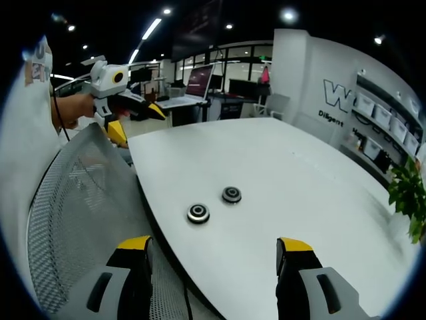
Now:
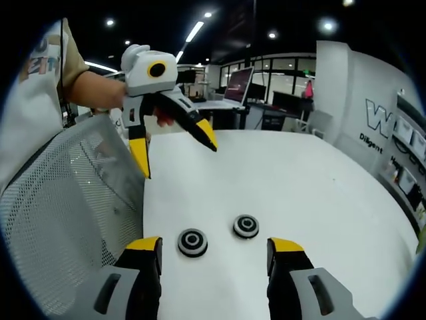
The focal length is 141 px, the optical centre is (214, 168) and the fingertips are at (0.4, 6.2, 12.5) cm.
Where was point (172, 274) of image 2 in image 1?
[186, 242]
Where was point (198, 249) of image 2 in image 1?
[204, 216]
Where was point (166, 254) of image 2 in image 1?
[179, 227]
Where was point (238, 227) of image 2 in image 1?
[226, 195]
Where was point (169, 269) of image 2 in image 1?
[183, 238]
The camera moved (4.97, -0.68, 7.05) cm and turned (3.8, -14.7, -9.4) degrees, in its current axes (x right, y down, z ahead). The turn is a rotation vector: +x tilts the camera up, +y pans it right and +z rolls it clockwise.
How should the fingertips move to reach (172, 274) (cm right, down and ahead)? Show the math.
Match in image 1: (186, 242)
Lens distortion: too large to triangulate
Estimated depth ≈ 14.2 cm
Right of the camera ≈ -5.7 cm
Down from the camera ≈ 14.0 cm
From the fingertips = (right, down, depth) − fingertips = (-5.7, 14.0, 14.2) − (0.4, 6.2, 12.5) = (-6.1, 7.8, 1.7) cm
Is that point where the fingertips would close? no
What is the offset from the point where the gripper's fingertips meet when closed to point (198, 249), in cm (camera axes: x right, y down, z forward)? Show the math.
Match in image 1: (204, 216)
Lens distortion: significant, but it mostly cancels in the depth
Without the rotation = (204, 216) rotated by (-3.8, 14.7, 9.4) degrees = (232, 228)
Disparity in x = 232 − 198 = 34 px
Pixels from centre = 232 − 214 = 18 px
Depth = (focal length × move right − pixels from centre × move ahead) ÷ disparity = (141 × 4.97 − 18 × 7.05) ÷ 34 = (700.77 − 126.9) ÷ 34 = 573.87 ÷ 34 = 16.9 cm
Right of the camera ≈ -2.2 cm
Down from the camera ≈ 10.9 cm
From the fingertips = (right, down, depth) − fingertips = (-2.2, 10.9, 16.9) − (0.4, 6.2, 12.5) = (-2.6, 4.7, 4.4) cm
Is that point where the fingertips would close? no
